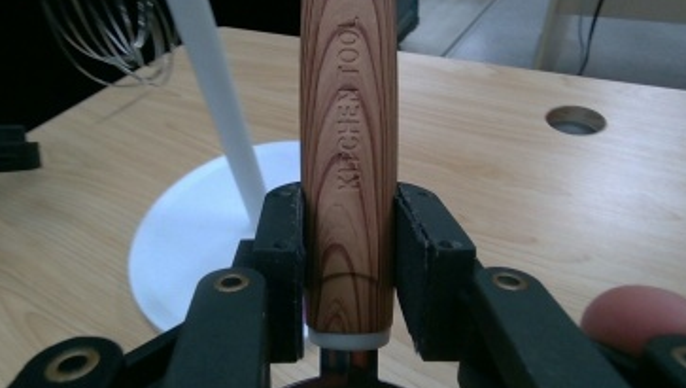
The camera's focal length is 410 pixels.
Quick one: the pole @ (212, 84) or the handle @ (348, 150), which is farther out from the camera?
pole
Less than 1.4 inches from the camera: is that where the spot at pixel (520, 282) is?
no
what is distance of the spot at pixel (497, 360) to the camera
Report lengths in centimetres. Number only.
6.2
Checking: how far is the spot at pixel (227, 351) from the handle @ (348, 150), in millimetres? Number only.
52
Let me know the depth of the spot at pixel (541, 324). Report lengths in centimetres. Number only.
6.2
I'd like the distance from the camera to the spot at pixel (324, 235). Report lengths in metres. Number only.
0.093
